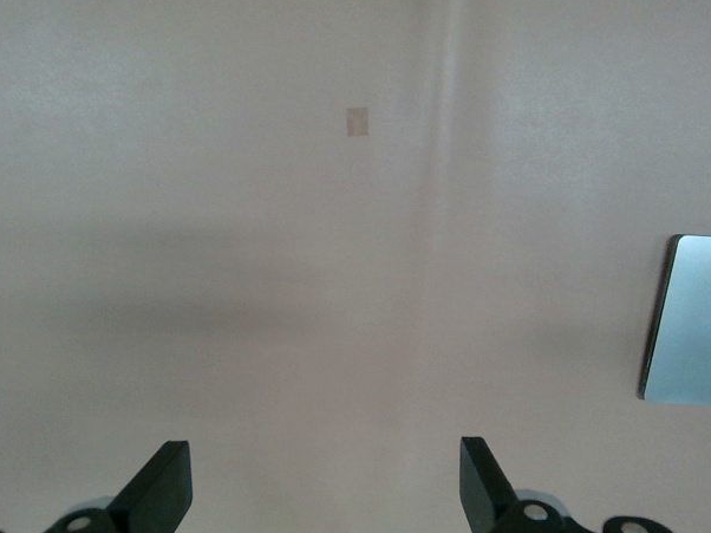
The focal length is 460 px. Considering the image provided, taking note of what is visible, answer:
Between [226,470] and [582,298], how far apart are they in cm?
50.0

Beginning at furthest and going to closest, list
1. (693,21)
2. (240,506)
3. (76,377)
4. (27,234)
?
(240,506)
(76,377)
(27,234)
(693,21)

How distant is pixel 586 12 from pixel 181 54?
1.414 feet

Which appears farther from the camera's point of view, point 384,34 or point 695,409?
point 695,409

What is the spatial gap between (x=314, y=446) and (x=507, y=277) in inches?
12.68

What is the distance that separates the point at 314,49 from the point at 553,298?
15.45 inches

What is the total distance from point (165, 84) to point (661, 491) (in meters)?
0.796

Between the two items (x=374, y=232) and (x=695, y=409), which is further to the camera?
(x=695, y=409)

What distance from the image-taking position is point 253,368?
22.18 inches

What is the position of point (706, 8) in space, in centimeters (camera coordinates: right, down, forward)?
(36.6, -26.8, 48.0)

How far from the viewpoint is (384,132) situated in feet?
1.661

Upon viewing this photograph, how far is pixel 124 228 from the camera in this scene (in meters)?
0.529

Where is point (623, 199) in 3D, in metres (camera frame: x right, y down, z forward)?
(0.306, -0.077, 0.520)

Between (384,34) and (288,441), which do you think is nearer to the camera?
(384,34)

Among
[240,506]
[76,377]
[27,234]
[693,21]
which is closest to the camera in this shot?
[693,21]

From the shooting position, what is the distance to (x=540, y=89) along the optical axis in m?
0.496

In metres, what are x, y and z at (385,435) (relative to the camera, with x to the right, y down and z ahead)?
(0.039, 0.217, 0.582)

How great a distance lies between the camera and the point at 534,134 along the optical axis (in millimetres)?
506

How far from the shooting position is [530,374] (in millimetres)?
564

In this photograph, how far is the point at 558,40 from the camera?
0.486m

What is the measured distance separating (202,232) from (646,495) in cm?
66.6

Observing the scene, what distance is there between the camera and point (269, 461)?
1.935 ft

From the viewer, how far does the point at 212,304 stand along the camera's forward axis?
1.793 feet
